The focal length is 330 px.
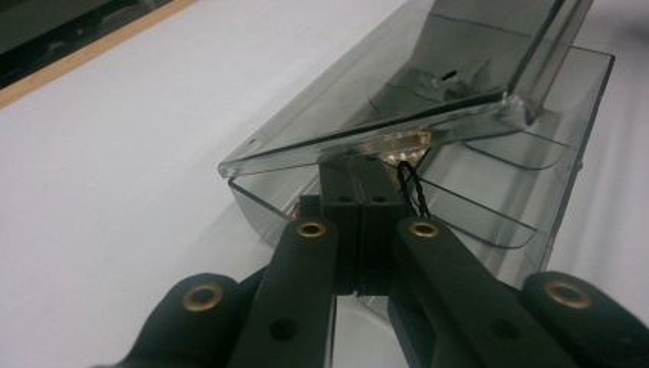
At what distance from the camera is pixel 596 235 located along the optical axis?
0.166 meters

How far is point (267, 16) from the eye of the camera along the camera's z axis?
0.340m

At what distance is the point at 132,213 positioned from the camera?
197 mm

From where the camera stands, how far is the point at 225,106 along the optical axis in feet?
0.830

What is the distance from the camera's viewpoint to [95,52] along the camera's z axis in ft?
1.182

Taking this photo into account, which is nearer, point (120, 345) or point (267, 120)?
point (120, 345)

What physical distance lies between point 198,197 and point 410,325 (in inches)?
6.34

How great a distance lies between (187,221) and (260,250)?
5.0 cm

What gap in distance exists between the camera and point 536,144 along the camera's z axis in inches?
8.03

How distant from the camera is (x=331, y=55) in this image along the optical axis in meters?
0.286

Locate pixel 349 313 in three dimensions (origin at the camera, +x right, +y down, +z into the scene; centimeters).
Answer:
(1.1, 5.9, 15.1)

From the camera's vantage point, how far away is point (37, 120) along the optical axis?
26.0 cm

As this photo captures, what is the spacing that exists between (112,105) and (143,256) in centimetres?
15.3

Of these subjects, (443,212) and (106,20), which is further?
(106,20)

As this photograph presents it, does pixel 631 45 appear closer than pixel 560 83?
No

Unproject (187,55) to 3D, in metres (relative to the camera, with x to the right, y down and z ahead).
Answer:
(-0.126, -0.117, 0.303)

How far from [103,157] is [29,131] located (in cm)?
7.8
